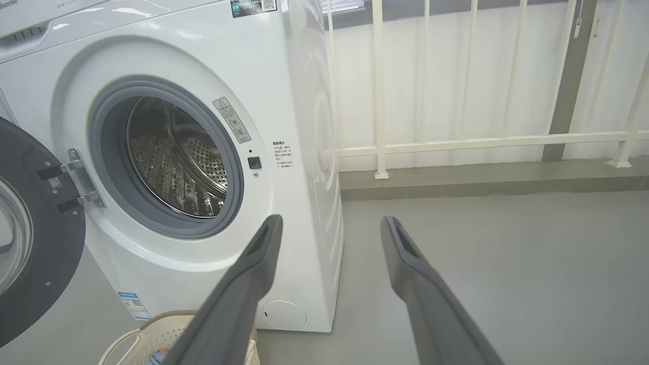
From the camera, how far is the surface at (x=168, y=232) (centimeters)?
55.4 centimeters
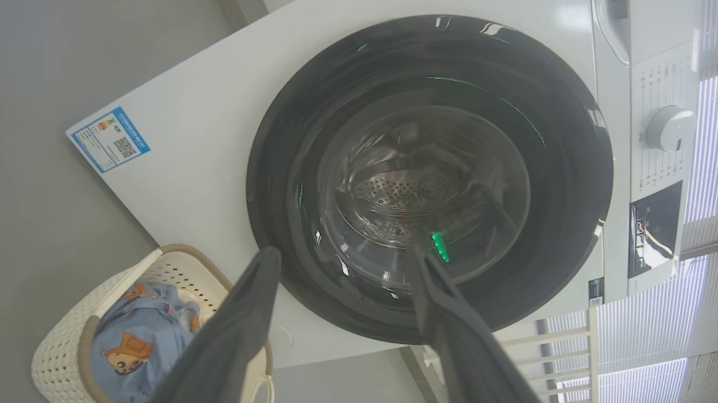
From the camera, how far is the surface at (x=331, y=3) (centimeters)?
34.8 centimeters
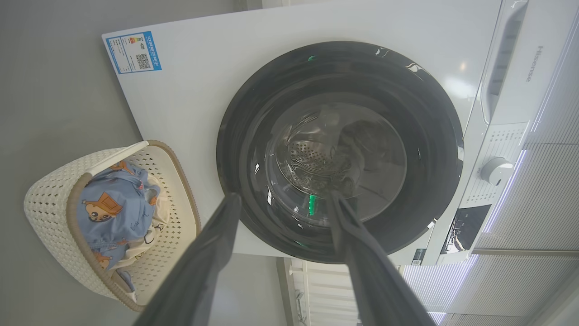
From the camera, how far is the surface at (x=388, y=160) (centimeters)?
46.2 centimeters
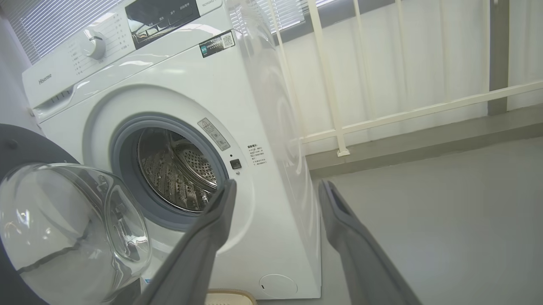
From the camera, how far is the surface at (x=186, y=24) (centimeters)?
36.3 centimeters
